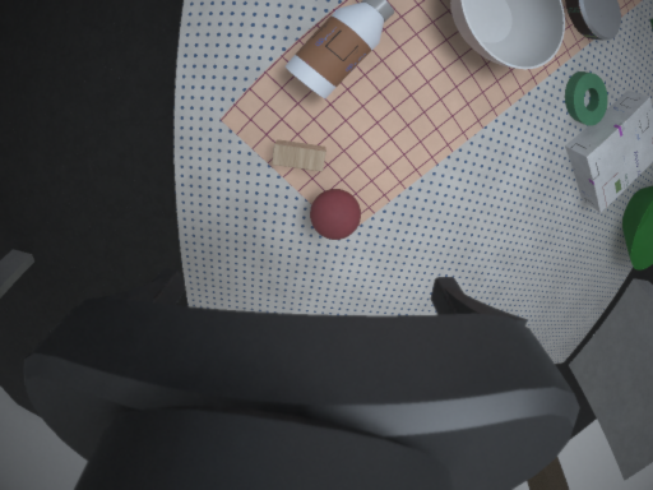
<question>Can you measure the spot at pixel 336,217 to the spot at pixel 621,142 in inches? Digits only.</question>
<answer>15.8</answer>
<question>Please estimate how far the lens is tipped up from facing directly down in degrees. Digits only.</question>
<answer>32</answer>
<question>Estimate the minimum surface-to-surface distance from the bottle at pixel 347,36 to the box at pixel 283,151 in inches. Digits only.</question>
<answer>2.2</answer>
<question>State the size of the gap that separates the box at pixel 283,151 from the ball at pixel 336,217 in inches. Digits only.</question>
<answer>0.9</answer>
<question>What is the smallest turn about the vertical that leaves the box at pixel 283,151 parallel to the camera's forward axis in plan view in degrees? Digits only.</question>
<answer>79</answer>
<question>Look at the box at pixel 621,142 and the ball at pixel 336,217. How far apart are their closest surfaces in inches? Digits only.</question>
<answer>11.8</answer>
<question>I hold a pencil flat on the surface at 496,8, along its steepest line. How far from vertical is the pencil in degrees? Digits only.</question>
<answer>90</answer>
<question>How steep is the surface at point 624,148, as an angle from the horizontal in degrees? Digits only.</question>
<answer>0</answer>
